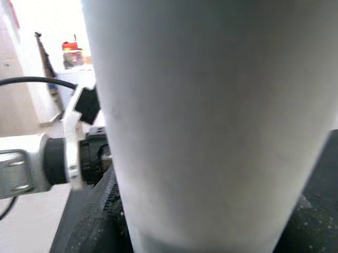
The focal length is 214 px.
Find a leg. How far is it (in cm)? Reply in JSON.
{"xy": [210, 120], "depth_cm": 4.4}
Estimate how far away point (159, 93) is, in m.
0.04
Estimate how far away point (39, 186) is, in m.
0.22
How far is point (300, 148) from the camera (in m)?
0.05
